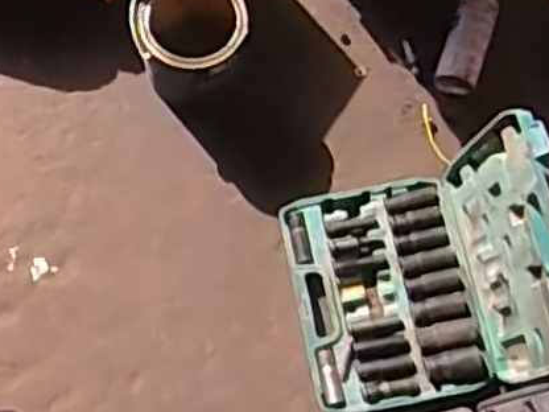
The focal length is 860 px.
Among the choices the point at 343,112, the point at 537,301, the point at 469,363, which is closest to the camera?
the point at 537,301

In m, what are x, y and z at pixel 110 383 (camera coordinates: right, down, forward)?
(-0.234, 0.253, 1.207)

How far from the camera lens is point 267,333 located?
1244 millimetres

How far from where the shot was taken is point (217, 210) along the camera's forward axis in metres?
1.30

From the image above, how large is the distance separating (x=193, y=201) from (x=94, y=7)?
0.37 metres

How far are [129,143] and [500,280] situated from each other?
0.59m

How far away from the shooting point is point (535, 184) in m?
1.07

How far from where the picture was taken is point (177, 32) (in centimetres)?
134.2

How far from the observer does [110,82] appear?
1348 millimetres

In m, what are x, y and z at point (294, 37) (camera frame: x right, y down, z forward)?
(0.033, -0.272, 1.393)

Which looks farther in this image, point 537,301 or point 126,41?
point 126,41

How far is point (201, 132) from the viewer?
134.0 centimetres

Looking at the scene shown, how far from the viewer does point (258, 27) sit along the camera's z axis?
1402 millimetres

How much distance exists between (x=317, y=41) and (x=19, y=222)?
552mm

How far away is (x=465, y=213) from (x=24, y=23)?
29.43 inches

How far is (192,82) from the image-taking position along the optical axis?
4.401 ft

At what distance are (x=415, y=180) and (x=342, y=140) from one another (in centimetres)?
13.2

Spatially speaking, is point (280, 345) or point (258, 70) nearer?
point (280, 345)

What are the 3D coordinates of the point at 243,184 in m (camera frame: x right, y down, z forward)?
(-0.048, -0.033, 1.317)

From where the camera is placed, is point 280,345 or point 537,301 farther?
point 280,345

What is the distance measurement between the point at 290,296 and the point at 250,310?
0.209 ft

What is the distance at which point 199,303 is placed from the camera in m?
1.25

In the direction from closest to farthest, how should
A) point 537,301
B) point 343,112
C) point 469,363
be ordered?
1. point 537,301
2. point 469,363
3. point 343,112
